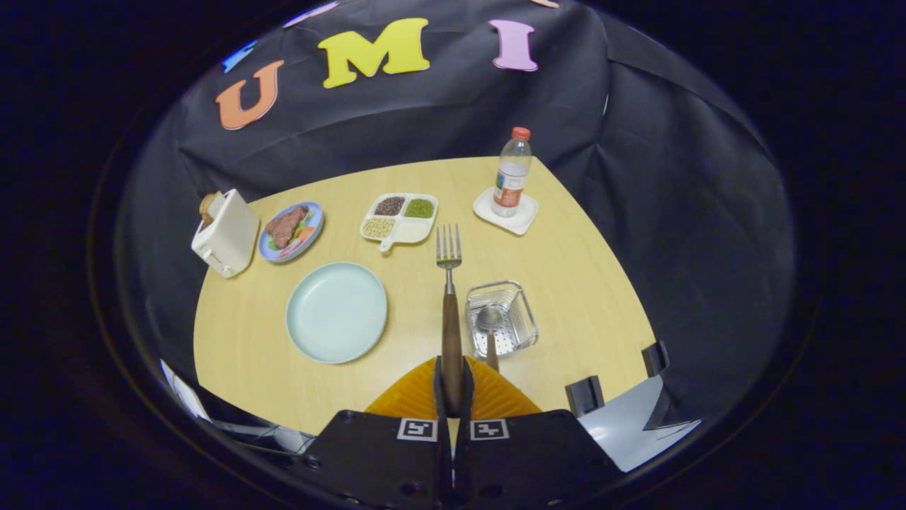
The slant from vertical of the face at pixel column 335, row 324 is 88°.
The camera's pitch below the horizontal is 54°.
